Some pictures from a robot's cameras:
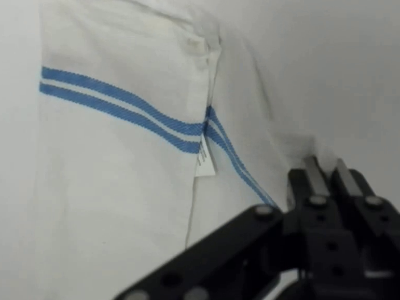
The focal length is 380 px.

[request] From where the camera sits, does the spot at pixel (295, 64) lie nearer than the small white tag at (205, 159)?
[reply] Yes.
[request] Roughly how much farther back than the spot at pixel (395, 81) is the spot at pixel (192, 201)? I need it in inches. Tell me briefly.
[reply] 3.0 in, approximately.
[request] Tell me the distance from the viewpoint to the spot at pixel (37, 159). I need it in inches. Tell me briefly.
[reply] Roughly 13.7 in from the viewpoint.
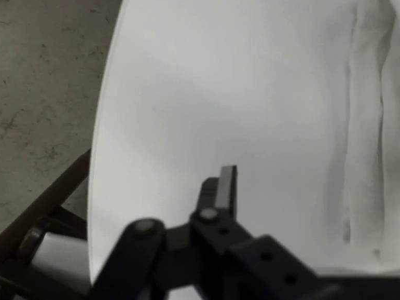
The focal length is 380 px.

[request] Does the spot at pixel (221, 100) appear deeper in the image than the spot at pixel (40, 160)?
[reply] No.
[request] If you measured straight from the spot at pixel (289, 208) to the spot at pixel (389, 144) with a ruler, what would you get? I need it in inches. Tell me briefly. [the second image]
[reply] Estimated: 2.6 in.
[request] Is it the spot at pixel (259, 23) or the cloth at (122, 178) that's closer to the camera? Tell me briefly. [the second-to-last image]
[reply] The spot at pixel (259, 23) is in front.
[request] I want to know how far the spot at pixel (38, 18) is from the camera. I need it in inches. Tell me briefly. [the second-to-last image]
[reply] I'd estimate 11.9 in.
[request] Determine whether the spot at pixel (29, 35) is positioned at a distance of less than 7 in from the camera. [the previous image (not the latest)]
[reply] No.
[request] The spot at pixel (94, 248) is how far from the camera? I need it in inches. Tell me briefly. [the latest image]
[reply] That's 9.5 in.
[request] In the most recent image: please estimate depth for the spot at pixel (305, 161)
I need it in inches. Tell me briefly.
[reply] The depth is 8.0 in.
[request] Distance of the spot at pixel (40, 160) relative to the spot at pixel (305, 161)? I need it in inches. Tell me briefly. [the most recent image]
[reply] Close to 39.6 in.
